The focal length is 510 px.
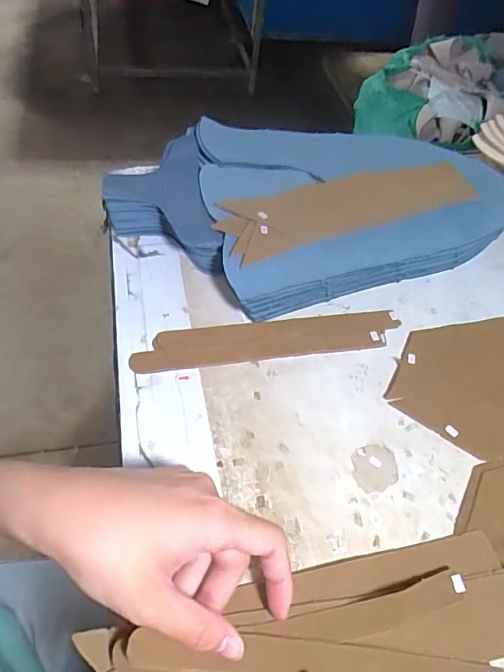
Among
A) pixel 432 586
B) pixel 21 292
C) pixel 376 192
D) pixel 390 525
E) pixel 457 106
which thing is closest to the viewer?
pixel 432 586

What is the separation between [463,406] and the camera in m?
0.376

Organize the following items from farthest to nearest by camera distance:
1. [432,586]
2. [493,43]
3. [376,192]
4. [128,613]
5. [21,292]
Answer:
1. [21,292]
2. [493,43]
3. [376,192]
4. [432,586]
5. [128,613]

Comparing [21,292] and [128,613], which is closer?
[128,613]

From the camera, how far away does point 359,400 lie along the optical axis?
1.220 feet

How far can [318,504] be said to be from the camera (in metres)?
0.323

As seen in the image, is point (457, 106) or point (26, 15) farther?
point (26, 15)

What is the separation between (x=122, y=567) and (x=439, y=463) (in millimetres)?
221

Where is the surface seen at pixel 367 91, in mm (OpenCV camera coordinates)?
(262, -557, 1127)

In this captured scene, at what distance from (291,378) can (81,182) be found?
65.93 inches

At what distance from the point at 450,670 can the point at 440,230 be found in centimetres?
32.2

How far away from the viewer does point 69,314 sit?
1.436m

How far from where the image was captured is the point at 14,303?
4.671ft

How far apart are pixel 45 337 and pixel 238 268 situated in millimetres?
1122

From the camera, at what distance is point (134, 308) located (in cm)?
39.8

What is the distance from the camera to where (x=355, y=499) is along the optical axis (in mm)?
328

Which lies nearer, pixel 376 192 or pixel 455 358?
pixel 455 358

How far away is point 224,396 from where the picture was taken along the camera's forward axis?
0.360 meters

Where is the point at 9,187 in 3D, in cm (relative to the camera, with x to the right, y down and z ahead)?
(-83.8, -51.3, 171.2)

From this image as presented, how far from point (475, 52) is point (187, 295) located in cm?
113.8

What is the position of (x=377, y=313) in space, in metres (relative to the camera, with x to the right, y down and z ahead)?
(0.103, -0.019, 0.419)

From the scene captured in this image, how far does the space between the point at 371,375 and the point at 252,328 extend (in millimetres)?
97

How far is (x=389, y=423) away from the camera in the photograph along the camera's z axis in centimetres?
36.3
